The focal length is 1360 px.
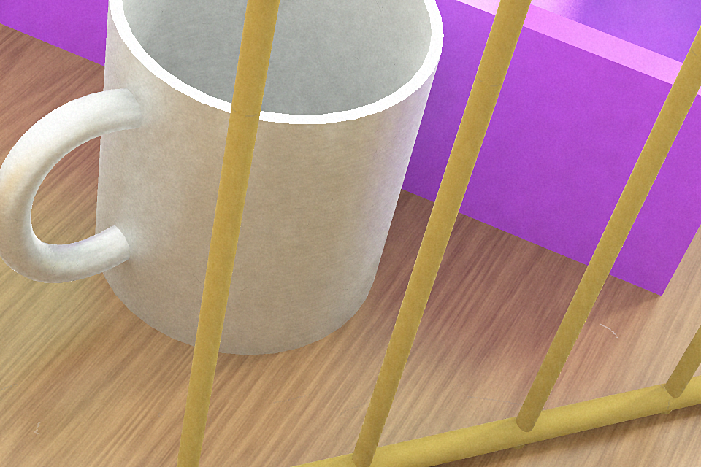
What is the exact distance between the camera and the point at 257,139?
31.1 centimetres

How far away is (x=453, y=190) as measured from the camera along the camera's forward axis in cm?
26.9

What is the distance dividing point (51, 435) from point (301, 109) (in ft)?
0.41

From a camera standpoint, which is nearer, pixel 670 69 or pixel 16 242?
pixel 16 242

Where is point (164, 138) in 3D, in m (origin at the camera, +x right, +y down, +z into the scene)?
(-0.044, -0.023, 0.321)

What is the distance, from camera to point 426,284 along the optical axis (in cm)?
29.0

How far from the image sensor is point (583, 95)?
376mm

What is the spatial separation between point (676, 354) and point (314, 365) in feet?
0.36

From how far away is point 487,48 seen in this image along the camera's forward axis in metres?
0.24

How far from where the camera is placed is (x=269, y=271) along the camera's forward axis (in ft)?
1.14

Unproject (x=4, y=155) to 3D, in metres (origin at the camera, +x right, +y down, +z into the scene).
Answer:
(-0.103, -0.023, 0.405)

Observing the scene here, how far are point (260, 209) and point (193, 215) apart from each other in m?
0.02

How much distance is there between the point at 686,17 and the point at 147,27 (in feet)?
0.76

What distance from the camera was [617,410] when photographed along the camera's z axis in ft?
1.22

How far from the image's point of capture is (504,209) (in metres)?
0.41

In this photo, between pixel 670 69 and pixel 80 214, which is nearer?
pixel 670 69

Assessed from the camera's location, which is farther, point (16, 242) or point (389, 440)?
point (389, 440)
